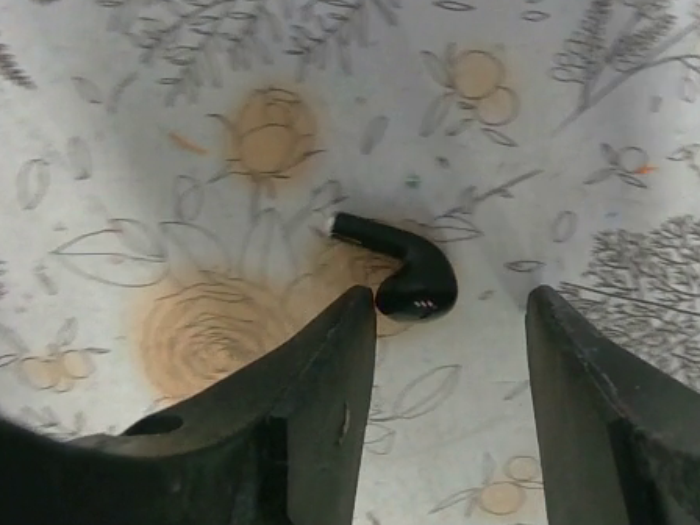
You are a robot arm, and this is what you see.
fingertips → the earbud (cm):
0.8
